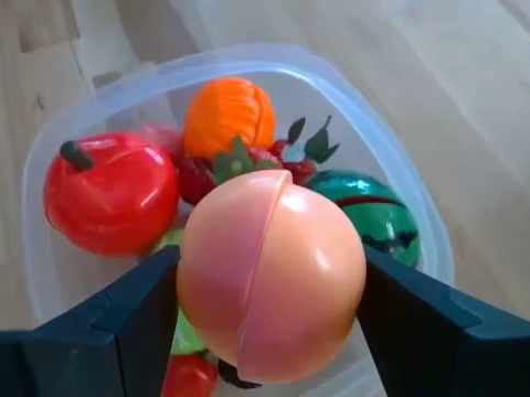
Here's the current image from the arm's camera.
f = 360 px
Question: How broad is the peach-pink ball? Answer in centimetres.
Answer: 5.1

